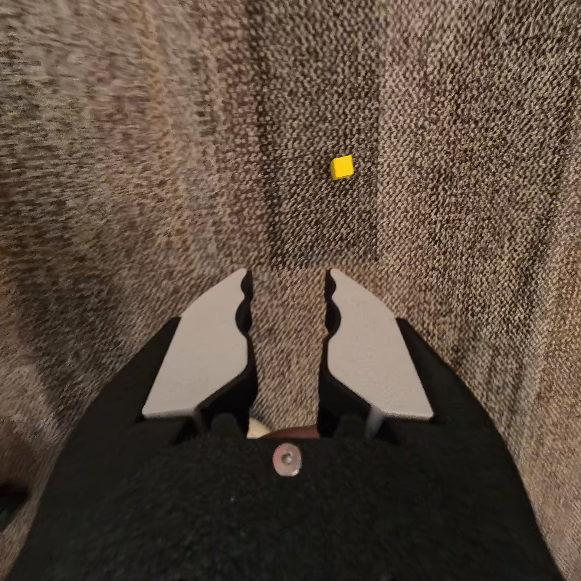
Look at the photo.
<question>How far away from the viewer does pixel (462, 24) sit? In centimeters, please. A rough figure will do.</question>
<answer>27</answer>
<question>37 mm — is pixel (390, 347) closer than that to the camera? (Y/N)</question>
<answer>N</answer>
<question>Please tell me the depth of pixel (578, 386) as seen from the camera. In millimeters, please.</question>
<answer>385</answer>
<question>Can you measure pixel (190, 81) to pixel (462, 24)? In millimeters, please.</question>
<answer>305</answer>
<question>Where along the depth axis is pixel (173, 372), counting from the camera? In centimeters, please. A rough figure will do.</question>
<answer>7</answer>
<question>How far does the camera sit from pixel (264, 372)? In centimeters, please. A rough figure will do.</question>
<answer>37</answer>
